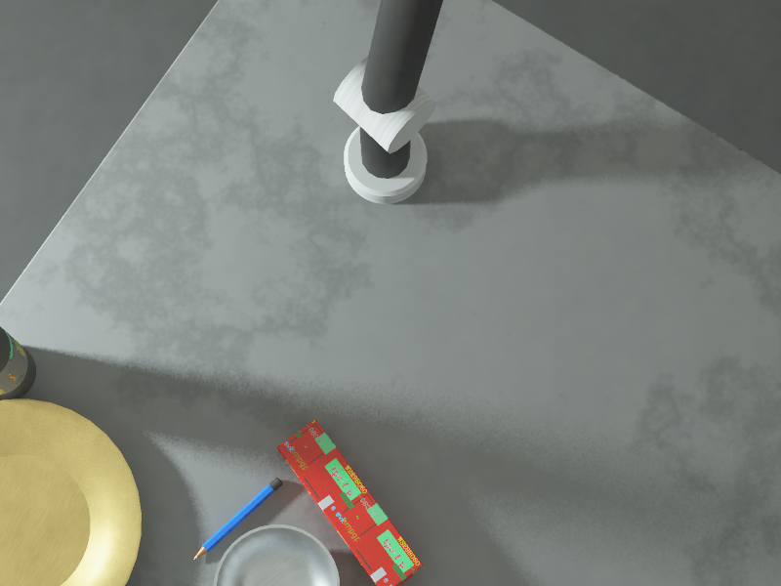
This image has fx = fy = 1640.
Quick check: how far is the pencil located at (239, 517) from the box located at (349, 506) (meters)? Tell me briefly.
Looks like 0.11 m.
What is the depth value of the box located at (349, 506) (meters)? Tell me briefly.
Looks like 1.58 m.
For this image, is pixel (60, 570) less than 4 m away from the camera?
yes
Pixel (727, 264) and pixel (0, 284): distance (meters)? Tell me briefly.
I get 1.10 m.
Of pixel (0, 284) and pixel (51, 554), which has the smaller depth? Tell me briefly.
That would be pixel (51, 554).
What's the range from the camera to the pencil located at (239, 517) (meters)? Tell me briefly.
Estimated at 1.60 m.
